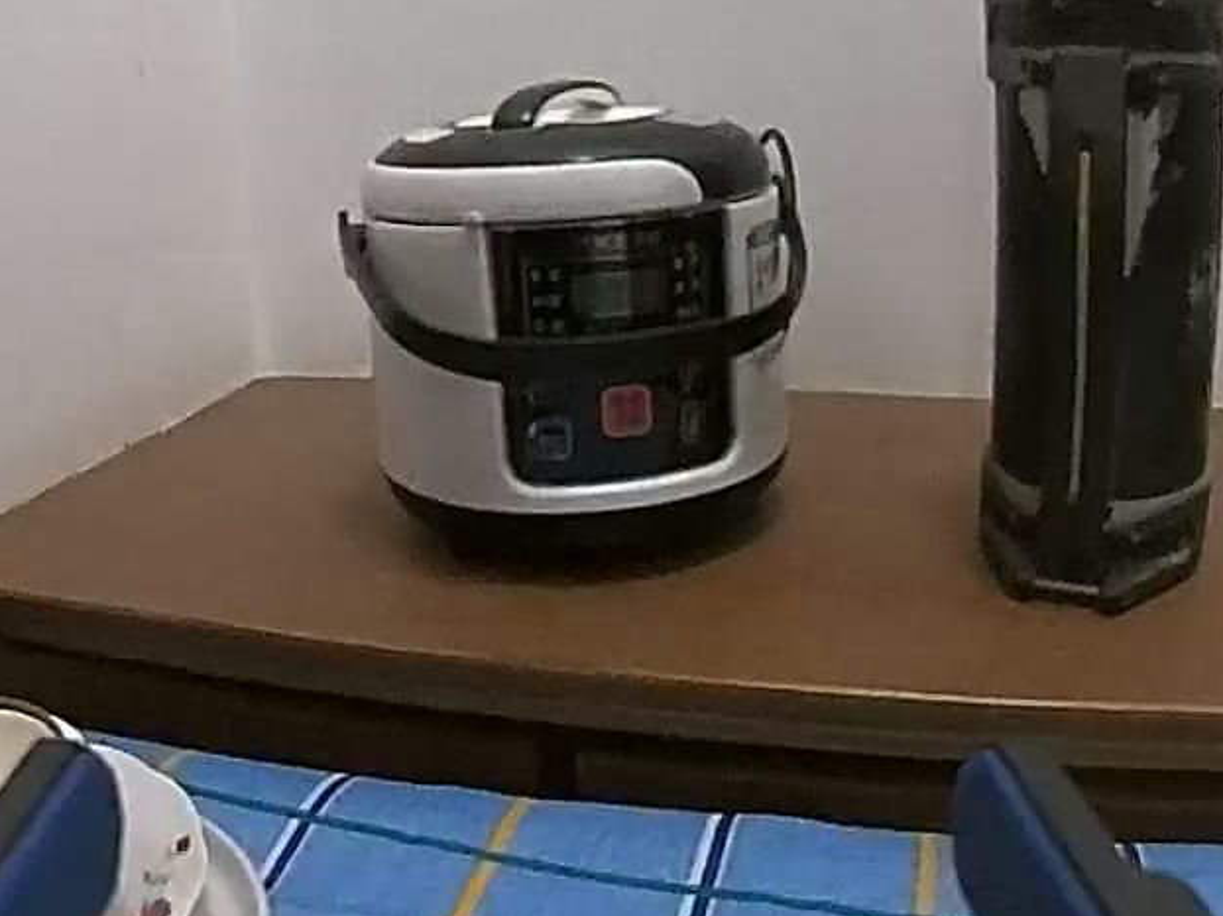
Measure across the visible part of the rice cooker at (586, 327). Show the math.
Real span ~ 21.7 cm
Edges: (546, 84), (623, 545)
Span in pixels = sqrt((623 - 546)**2 + (545 - 84)**2) = 467 px
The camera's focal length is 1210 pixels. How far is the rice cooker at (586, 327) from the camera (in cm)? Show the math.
Distance from the camera = focal length * real span / span in pixels = 1210 * 21.7 / 467 = 56.2 cm
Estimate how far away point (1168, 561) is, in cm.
48.9
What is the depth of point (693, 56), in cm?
77.7
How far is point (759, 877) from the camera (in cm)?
40.6
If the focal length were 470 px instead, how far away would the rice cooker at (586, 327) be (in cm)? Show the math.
Distance from the camera = focal length * real span / span in pixels = 470 * 21.7 / 467 = 21.8 cm
